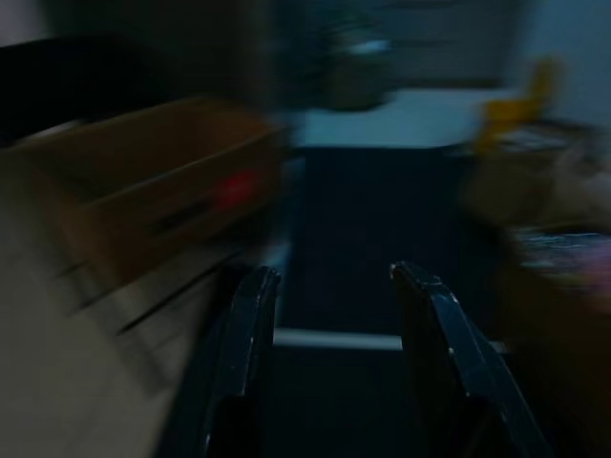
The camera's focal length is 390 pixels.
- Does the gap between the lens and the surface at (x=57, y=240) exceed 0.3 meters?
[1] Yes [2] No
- 1
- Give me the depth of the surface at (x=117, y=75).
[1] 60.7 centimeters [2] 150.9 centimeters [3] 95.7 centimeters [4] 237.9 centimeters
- 3
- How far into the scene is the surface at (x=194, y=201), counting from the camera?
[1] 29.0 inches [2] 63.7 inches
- 1
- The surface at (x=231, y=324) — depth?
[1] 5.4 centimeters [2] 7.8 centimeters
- 2
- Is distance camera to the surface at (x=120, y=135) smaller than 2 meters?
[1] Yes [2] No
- 1
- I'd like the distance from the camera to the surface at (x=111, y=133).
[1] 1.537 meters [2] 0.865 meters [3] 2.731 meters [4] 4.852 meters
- 2
